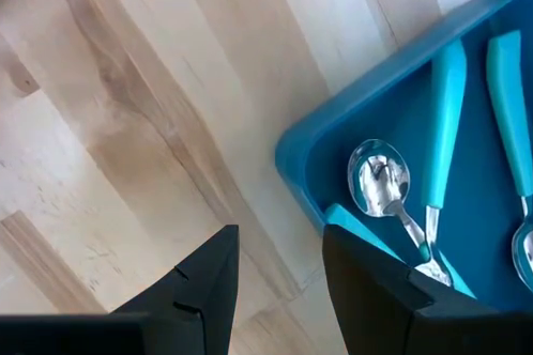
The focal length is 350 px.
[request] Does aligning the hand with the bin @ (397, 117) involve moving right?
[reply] yes
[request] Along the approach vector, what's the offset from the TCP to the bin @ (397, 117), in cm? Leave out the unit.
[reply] 12.2
